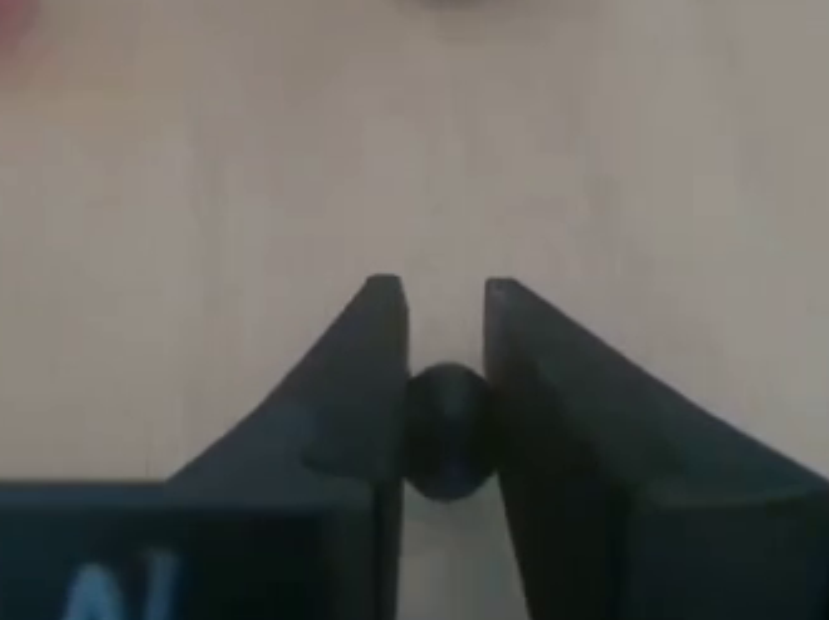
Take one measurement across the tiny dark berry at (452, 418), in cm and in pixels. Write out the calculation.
Physical span ≈ 1.6 cm
Opposite edges: (452, 362), (452, 500)
Apparent span = 500 − 362 = 138 px
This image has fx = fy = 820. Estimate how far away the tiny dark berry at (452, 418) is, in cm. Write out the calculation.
Depth = focal length × physical span / apparent span = 820 × 1.6 / 138 = 9.5 cm
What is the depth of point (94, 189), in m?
0.139
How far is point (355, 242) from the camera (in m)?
0.133
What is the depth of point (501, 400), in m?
0.093
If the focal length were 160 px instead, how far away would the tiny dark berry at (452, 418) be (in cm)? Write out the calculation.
Depth = focal length × physical span / apparent span = 160 × 1.6 / 138 = 1.9 cm
